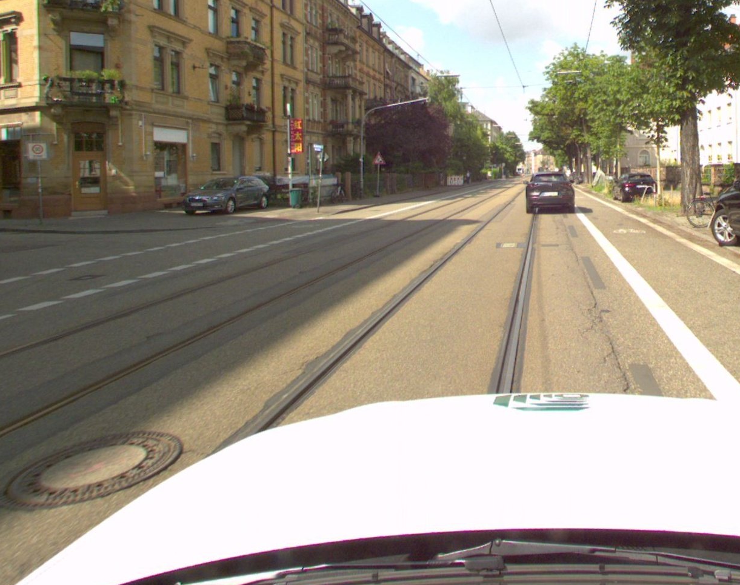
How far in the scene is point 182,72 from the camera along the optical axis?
99.7 feet

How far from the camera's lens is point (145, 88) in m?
28.0

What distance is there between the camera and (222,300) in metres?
8.12

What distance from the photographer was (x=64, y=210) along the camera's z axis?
27.3 m

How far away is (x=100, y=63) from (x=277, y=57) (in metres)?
14.3

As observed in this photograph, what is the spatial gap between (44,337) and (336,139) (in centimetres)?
4498

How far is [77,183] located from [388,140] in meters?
28.3

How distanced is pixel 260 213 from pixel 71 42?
10.2 metres

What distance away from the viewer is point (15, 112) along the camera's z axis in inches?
1076

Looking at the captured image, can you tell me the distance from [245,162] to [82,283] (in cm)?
2744

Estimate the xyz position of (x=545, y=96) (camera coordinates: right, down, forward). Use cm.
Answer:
(1831, -2015, 5815)

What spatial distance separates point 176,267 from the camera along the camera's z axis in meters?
11.6

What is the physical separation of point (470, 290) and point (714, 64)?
37.7ft

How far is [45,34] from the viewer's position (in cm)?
2600

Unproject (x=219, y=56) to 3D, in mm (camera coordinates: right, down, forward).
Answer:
(-7859, -12553, 33228)

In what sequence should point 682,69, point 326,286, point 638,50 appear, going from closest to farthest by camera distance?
point 326,286 < point 682,69 < point 638,50

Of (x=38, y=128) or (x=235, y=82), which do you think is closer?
(x=38, y=128)

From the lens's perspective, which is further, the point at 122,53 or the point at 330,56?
the point at 330,56

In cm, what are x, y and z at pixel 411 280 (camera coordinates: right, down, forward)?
(63, -16, 858)

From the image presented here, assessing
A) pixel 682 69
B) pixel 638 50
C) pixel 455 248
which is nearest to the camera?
pixel 455 248

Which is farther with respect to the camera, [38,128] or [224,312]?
[38,128]

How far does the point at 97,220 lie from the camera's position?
2597 cm

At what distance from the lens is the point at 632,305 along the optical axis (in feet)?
20.0
